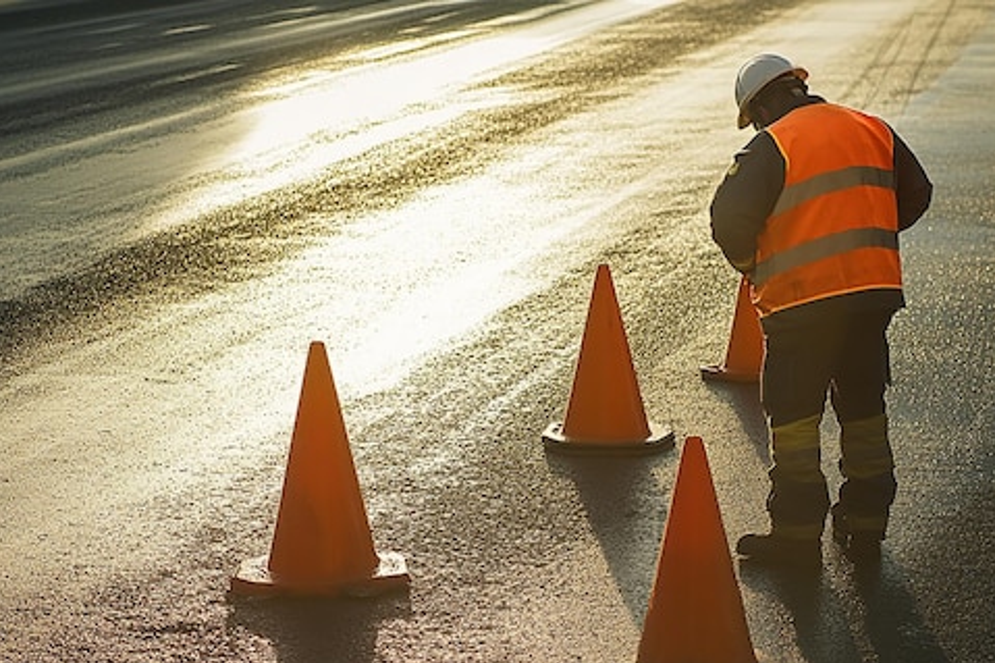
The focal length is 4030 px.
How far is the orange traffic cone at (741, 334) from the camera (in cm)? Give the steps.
Edge pixels: (747, 280), (702, 378)
True span ≈ 40.3 cm
Apparent span = √((747 - 702)² + (378 - 280)²) = 108 px
Depth = focal length × true span / apparent span = 4030 × 40.3 / 108 = 1503.8 cm
